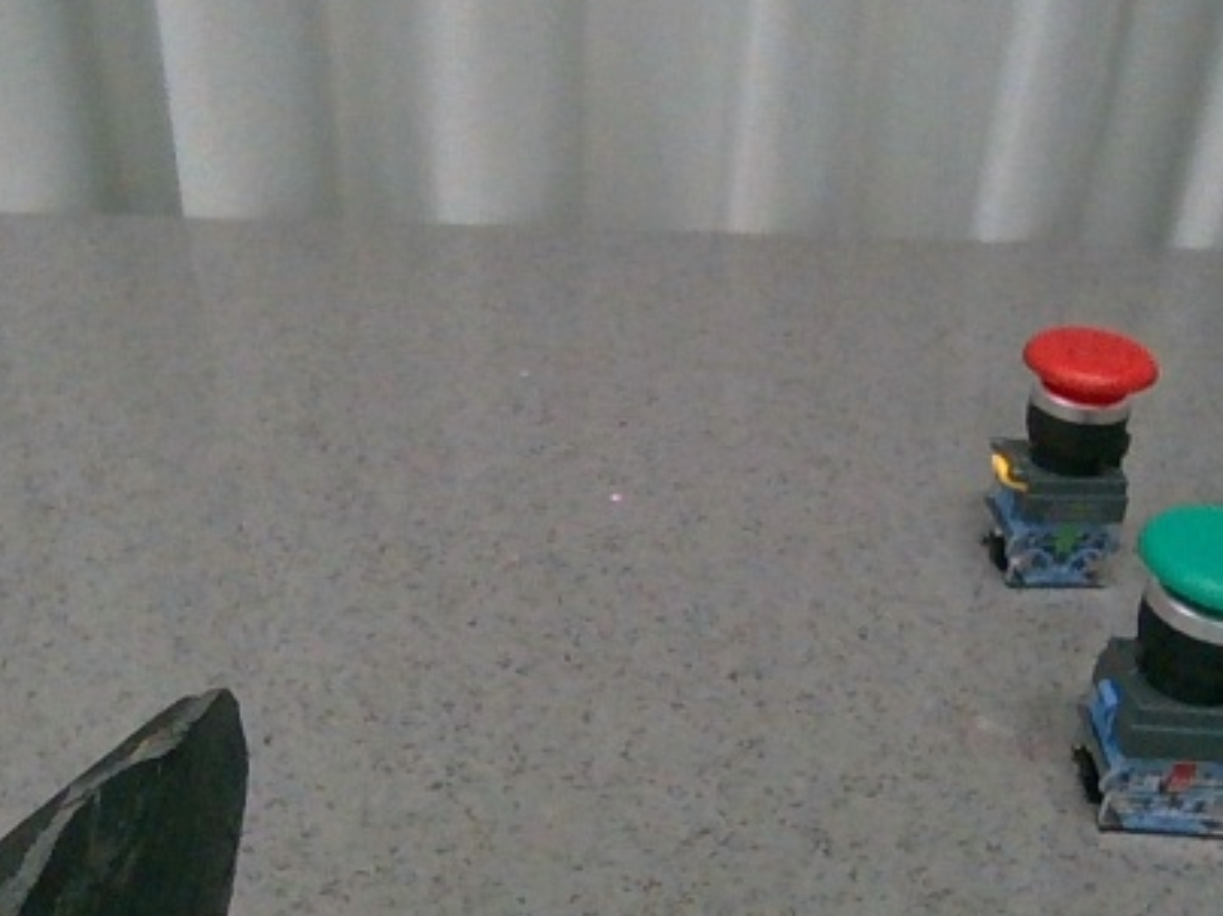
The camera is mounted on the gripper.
- To grasp the red button, what opening width is needed (m)?
- Best guess: 0.036 meters.
